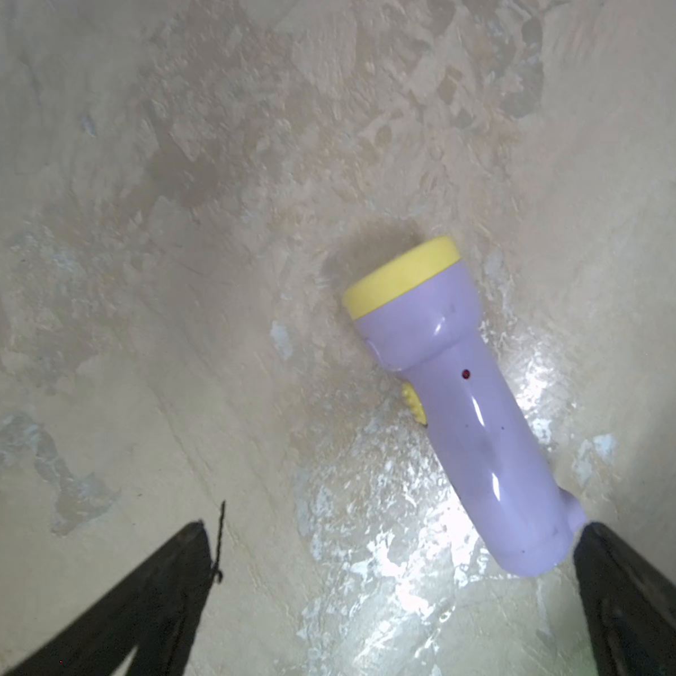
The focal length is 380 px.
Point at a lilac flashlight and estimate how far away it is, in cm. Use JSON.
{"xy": [451, 410], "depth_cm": 13.3}
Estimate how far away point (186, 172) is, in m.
0.163
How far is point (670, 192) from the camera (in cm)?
16.7
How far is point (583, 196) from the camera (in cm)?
16.6
